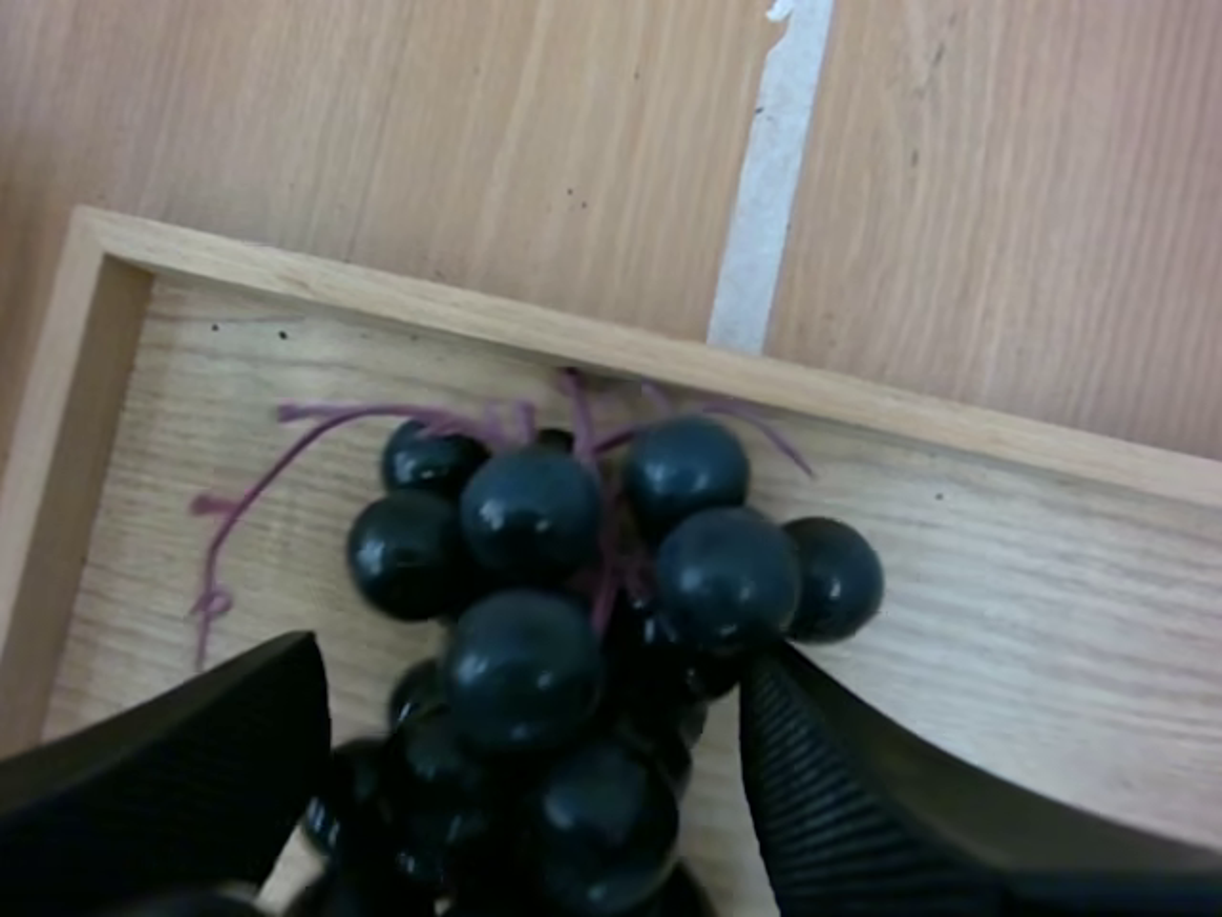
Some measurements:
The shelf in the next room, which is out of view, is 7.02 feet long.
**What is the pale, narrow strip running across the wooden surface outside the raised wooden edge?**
A strip of light-coloured tape

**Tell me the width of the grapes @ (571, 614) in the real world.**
1.9 centimetres, roughly.

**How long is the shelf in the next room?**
7.02 feet

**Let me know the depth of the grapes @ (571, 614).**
9.4 centimetres from the camera.

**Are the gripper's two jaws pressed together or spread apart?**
The two jaws are spread apart.

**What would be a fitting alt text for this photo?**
A gripper reaches over a bunch of dark grapes in a shallow wooden tray.

